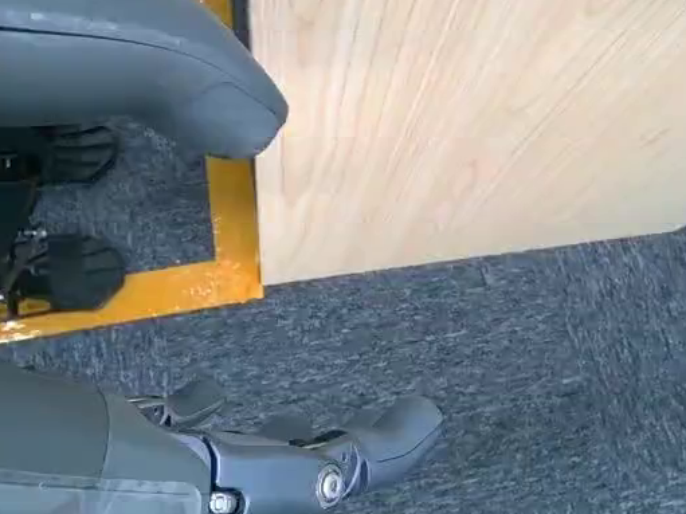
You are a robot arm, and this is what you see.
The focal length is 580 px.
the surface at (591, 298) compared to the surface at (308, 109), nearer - the surface at (308, 109)
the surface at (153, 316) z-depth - 0.724 meters
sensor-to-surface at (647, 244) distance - 0.830 meters
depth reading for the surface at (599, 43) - 0.377 meters
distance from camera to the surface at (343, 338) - 0.742 meters
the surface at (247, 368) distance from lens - 0.719 meters
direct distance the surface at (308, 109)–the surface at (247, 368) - 0.422 meters
